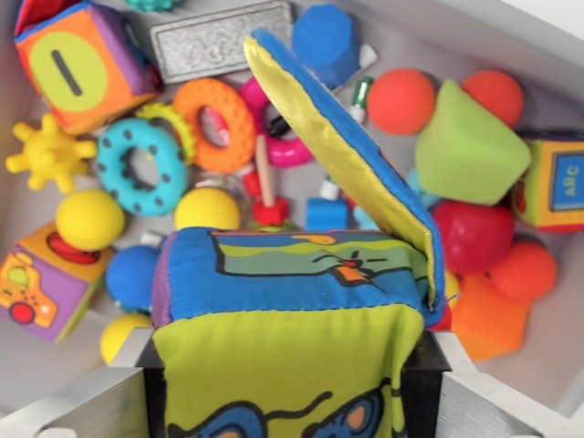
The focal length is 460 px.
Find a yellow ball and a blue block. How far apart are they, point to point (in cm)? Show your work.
Yellow ball: pixel (89, 219), depth ≈ 44.8 cm
Blue block: pixel (325, 214), depth ≈ 46.7 cm
Gap in the image plane ≈ 22.8 cm
Depth gap = 46.7 − 44.8 = 1.9 cm
Distance = √(gap in the image plane² + depth gap²) = √(22.8² + 1.9²) = 22.9 cm
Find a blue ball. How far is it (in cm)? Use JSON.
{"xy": [132, 266], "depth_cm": 45.0}
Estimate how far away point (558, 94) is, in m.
0.434
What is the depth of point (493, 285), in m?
0.489
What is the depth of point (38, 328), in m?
0.456
